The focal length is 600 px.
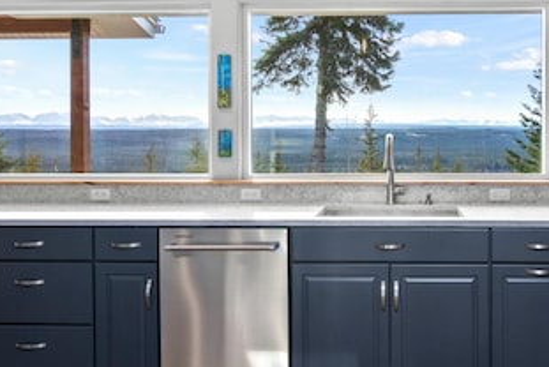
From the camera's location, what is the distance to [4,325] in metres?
3.27

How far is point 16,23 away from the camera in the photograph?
4024 millimetres

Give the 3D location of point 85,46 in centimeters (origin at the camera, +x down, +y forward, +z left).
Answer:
(-85, 395, 114)

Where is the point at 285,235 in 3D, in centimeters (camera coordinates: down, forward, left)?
(24, 294, -6)

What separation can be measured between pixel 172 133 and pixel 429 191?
162 centimetres

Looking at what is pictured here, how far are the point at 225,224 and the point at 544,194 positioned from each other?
70.4 inches

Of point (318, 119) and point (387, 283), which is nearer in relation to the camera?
point (387, 283)

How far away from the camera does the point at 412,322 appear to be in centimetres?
285

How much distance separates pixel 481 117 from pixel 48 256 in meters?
2.42

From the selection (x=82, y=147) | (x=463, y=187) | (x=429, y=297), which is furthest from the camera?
(x=82, y=147)

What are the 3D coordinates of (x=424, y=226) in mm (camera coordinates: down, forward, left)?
(205, 2800, -710)

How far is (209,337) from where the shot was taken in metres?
3.04

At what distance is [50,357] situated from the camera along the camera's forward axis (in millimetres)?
3233

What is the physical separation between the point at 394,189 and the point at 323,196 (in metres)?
0.42

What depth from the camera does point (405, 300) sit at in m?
2.85

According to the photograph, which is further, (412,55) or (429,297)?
(412,55)

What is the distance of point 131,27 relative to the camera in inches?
153

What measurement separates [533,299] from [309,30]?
6.58 ft

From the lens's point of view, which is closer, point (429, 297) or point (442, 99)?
point (429, 297)

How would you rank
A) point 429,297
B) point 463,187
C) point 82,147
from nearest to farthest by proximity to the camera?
point 429,297, point 463,187, point 82,147

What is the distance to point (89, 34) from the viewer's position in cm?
393

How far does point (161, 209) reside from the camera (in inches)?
137

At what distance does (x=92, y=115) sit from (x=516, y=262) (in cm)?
267
